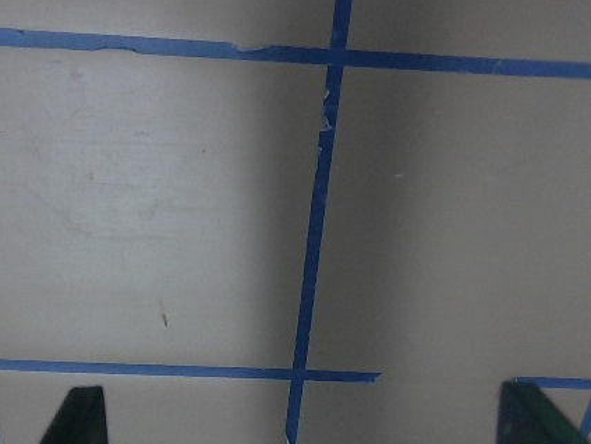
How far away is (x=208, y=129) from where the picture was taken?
410 millimetres

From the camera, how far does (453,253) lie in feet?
1.519

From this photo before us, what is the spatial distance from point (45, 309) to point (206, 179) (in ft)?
0.502

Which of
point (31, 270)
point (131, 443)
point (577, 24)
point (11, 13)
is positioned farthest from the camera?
point (131, 443)

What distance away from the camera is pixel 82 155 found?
0.409 m

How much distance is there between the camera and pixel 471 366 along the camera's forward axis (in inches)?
19.88

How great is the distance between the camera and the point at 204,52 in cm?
39.1

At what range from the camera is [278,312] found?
0.471 meters

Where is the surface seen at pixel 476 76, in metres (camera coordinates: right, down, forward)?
(0.111, -0.090, 0.413)

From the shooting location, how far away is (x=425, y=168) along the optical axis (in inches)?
17.13

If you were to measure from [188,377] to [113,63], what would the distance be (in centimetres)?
23.7

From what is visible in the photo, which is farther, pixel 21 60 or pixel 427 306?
pixel 427 306

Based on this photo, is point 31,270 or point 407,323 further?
point 407,323

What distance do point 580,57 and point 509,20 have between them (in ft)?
0.174

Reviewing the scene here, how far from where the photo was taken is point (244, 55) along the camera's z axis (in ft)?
1.293

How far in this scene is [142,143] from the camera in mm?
410

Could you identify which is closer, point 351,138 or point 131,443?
point 351,138

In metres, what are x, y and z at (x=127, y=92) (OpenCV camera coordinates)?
(-0.103, -0.079, 0.396)

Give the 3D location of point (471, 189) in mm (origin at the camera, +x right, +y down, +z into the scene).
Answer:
(117, -22, 444)

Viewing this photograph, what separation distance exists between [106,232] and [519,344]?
314 mm

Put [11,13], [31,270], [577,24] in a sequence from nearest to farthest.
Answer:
[11,13] < [577,24] < [31,270]

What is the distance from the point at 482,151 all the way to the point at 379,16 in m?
0.112

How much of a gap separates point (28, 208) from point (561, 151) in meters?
0.351
